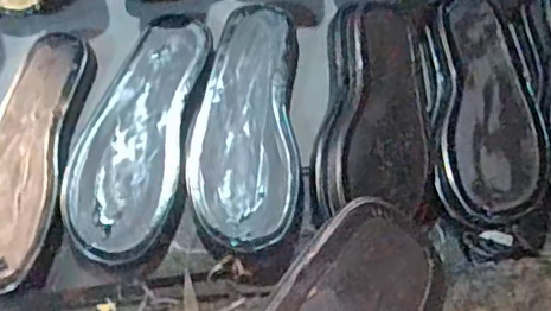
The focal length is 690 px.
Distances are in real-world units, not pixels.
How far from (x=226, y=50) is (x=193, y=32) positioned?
0.04m

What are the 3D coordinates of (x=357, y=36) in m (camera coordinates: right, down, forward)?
(0.082, -0.119, 0.685)

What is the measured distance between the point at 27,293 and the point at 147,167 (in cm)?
15.2

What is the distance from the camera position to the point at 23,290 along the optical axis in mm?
601

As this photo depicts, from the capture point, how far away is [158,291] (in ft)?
1.98

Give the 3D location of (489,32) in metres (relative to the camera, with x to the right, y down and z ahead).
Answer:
(0.218, -0.125, 0.703)

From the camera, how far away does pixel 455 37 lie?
0.70 meters

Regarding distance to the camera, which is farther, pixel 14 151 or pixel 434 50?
pixel 434 50

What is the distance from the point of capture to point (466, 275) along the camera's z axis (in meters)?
0.63

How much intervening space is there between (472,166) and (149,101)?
30.7 cm

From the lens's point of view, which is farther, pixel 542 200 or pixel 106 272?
pixel 542 200

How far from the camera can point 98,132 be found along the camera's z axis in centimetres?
62.8

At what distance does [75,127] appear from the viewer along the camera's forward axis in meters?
0.63

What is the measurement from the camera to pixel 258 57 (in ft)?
2.21

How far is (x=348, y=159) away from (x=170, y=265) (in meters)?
0.18

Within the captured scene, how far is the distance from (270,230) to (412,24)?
26.9 centimetres

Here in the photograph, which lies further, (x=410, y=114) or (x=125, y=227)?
(x=410, y=114)

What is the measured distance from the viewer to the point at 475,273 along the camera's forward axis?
634 millimetres

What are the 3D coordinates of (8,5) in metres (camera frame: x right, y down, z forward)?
(-0.275, -0.154, 0.691)

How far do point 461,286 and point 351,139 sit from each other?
165 millimetres

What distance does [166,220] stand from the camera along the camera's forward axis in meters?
0.61
